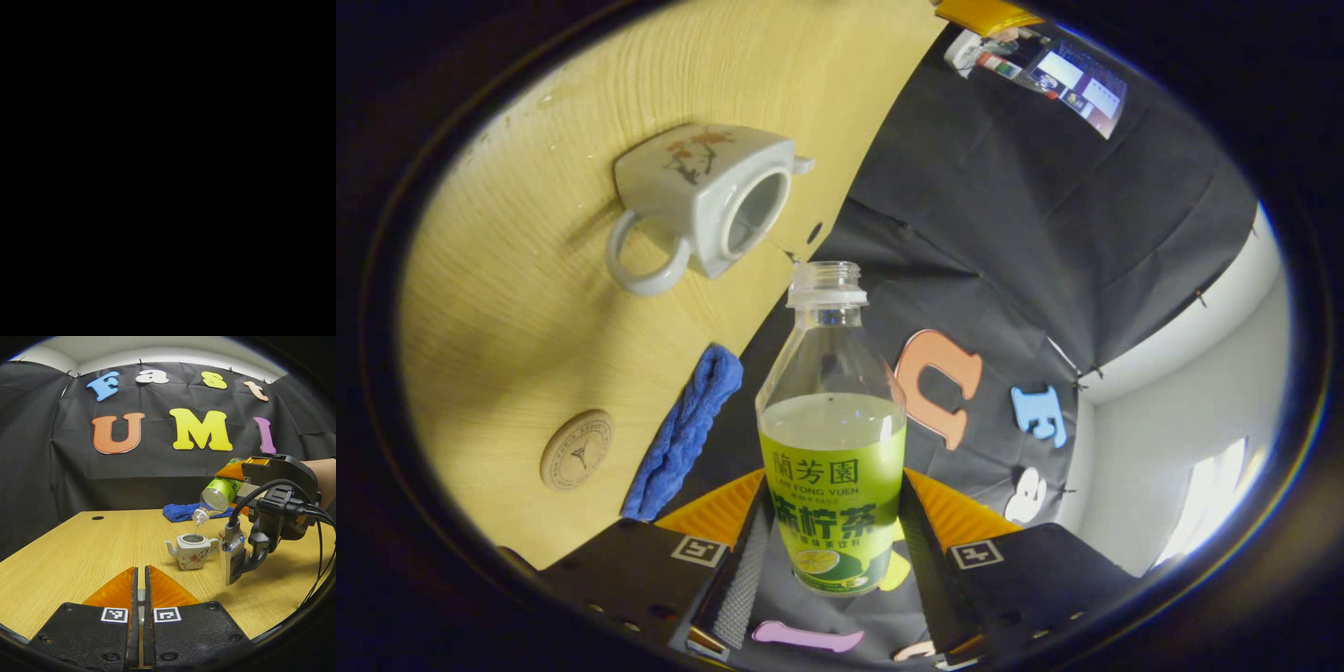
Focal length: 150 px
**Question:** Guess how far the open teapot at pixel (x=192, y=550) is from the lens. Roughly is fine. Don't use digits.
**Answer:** Twenty-two centimetres

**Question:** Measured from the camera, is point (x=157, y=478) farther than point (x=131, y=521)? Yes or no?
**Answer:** Yes

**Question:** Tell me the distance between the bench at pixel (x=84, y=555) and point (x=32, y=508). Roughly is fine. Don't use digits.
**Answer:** Fifty centimetres

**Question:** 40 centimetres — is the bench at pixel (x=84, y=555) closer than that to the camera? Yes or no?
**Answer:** Yes

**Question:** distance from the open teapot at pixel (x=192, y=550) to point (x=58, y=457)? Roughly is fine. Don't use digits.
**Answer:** Eighty centimetres

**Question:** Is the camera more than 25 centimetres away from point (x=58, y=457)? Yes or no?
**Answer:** Yes

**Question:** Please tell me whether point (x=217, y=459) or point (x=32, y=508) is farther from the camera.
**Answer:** Point (x=217, y=459)

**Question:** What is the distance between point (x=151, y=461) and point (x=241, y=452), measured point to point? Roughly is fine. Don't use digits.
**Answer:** Fifty centimetres

